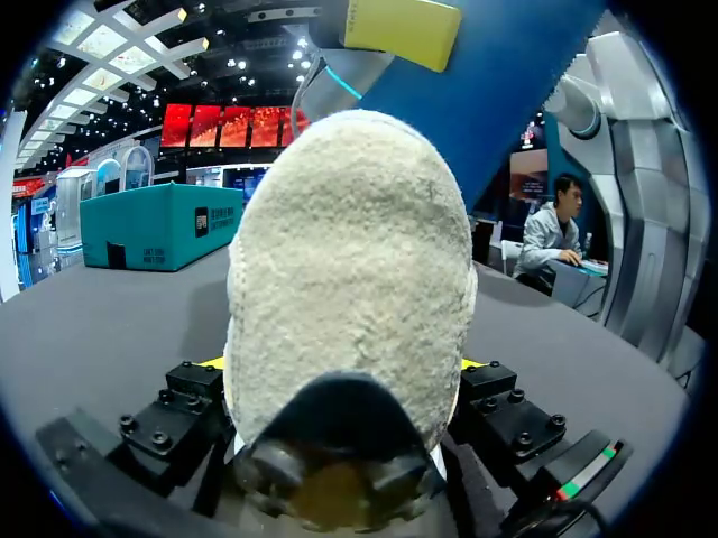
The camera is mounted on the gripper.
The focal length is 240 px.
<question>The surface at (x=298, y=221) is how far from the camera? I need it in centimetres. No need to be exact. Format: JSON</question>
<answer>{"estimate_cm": 6}</answer>
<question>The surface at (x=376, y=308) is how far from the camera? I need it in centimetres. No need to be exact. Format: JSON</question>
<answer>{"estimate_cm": 5}</answer>
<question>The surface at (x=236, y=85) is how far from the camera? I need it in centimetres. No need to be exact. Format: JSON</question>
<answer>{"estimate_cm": 418}</answer>
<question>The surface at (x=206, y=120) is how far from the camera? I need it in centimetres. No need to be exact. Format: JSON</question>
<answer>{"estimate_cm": 441}</answer>
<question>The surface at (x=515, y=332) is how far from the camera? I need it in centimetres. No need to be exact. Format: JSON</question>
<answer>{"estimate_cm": 19}</answer>
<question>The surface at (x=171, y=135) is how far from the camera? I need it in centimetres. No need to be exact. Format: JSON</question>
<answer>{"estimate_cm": 413}</answer>
